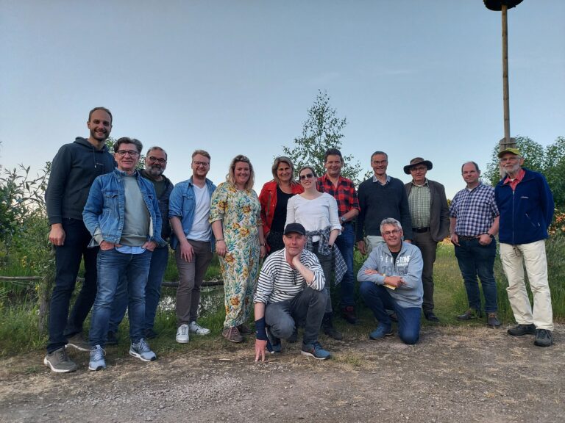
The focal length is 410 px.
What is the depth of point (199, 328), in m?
3.959
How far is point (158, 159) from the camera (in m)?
3.605
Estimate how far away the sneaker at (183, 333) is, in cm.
380.2
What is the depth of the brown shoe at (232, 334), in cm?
383.2
